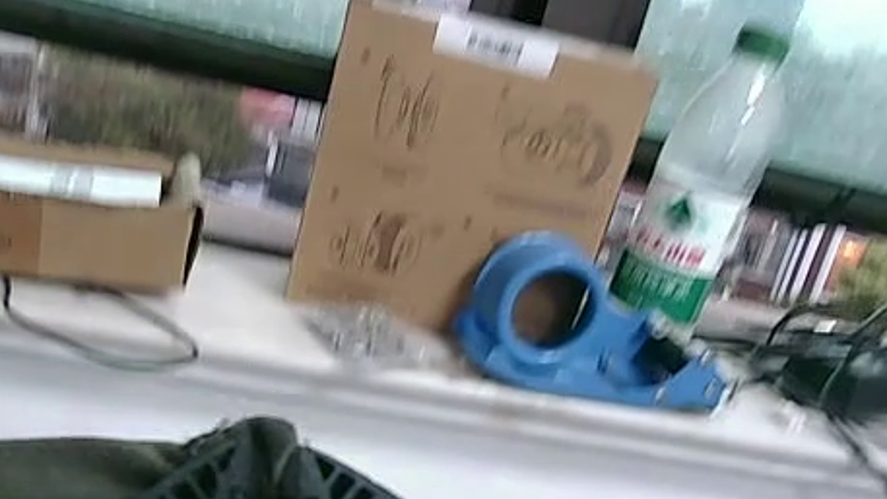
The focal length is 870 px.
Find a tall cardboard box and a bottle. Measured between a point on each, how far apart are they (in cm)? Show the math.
Tall cardboard box: pixel (468, 156), depth ≈ 52.9 cm
Bottle: pixel (701, 206), depth ≈ 53.7 cm
Gap in the image plane ≈ 14.6 cm
Depth gap = 53.7 − 52.9 = 0.8 cm
Distance = √(gap in the image plane² + depth gap²) = √(14.6² + 0.8²) = 14.6 cm
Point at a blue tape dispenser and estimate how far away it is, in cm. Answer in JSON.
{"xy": [565, 323], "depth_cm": 55.6}
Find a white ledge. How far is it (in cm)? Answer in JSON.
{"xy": [237, 348], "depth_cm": 48.0}
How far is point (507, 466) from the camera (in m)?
0.56
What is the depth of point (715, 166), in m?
0.55
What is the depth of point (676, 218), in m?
0.55
